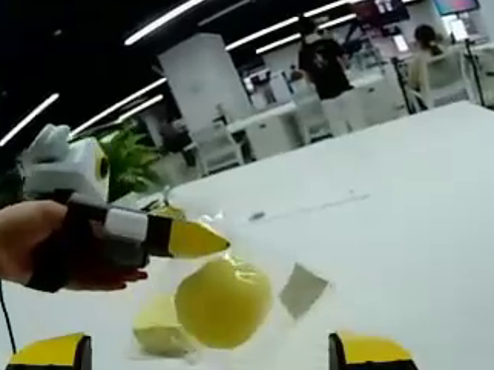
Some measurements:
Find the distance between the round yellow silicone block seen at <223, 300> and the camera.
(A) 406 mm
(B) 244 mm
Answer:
B
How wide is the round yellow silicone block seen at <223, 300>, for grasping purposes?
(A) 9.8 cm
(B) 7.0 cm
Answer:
B
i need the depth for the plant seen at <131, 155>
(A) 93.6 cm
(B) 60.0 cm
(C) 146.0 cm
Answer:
A
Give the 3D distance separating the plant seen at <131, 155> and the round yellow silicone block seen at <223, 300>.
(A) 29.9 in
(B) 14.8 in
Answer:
A
